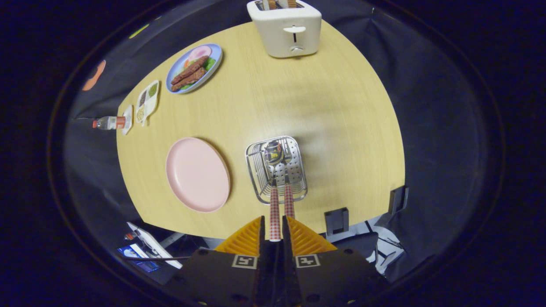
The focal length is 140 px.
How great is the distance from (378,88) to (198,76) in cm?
45.4

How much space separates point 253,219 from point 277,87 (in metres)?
0.355

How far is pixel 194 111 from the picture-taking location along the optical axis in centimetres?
31.1

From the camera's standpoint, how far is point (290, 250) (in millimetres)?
71

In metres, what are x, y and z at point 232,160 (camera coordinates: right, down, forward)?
(-0.089, 0.017, 0.302)

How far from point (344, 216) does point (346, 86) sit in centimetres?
33.6

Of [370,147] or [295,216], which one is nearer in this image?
[370,147]

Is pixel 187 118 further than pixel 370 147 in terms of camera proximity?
Yes

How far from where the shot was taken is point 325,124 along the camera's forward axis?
0.878ft

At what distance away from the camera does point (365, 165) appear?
0.258m

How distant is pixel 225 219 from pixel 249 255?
0.301m

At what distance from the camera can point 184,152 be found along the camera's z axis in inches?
12.46

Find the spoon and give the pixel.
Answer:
(275, 190)

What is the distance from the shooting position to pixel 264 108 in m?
0.285

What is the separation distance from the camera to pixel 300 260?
2.15 inches

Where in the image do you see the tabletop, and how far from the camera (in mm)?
[332, 127], 266 mm

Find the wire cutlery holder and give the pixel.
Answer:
[277, 170]

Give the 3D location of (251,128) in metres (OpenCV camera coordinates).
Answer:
(-0.046, -0.060, 0.292)

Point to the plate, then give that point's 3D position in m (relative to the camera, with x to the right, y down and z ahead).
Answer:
(198,173), at (-0.189, 0.058, 0.319)

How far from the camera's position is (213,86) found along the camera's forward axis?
299 mm

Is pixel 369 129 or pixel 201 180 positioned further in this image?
pixel 201 180
